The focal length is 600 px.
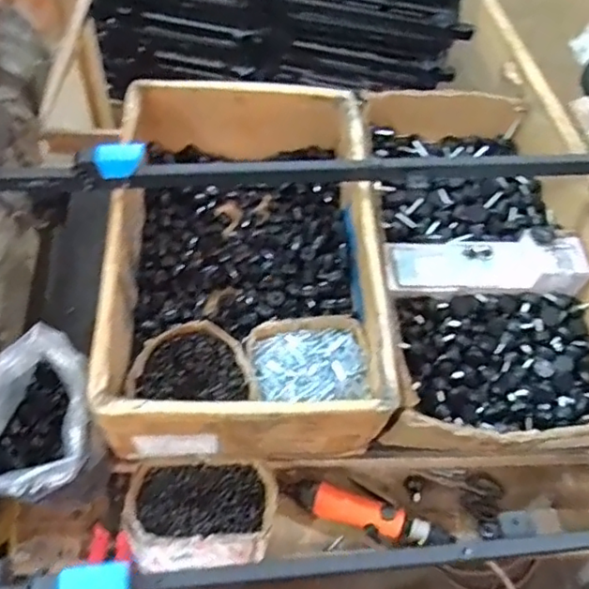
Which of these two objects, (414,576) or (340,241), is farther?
(414,576)

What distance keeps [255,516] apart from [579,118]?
0.846 meters

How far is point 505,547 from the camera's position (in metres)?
0.567

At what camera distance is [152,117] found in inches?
37.56

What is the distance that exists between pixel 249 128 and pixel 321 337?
39.5 centimetres

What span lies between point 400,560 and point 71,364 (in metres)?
0.435

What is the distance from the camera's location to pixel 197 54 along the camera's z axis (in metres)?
1.754

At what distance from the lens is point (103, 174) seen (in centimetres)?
73.9

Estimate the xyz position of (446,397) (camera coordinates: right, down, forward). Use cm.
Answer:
(20.7, 14.0, 82.8)

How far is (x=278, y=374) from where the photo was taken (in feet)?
2.648

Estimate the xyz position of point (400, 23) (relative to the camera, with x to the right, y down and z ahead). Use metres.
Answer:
(0.272, -0.692, 1.534)

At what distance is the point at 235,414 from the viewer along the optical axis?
0.668 metres

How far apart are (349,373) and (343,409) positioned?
12.8cm

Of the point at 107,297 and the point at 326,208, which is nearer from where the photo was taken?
the point at 107,297

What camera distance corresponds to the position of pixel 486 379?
2.920 feet

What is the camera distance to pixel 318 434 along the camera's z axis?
2.431ft

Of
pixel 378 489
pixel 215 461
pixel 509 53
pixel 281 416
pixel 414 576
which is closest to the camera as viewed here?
pixel 281 416

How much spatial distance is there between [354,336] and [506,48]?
0.617 metres

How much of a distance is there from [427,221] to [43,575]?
2.442ft

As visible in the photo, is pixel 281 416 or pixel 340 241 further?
pixel 340 241

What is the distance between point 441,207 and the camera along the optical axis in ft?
3.336

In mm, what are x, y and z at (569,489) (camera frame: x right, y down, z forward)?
(400, 282, 889)

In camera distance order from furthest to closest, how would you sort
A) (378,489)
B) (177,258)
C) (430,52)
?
(430,52)
(177,258)
(378,489)
